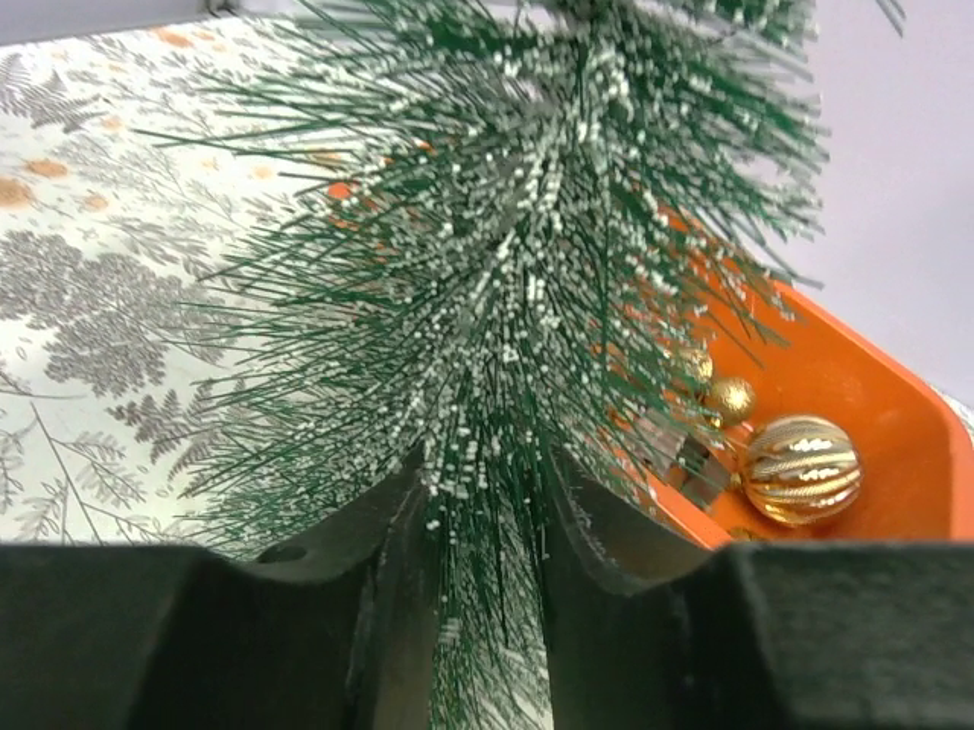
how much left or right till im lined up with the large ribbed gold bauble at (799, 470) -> 195 mm right
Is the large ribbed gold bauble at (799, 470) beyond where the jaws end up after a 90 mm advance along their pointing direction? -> Yes
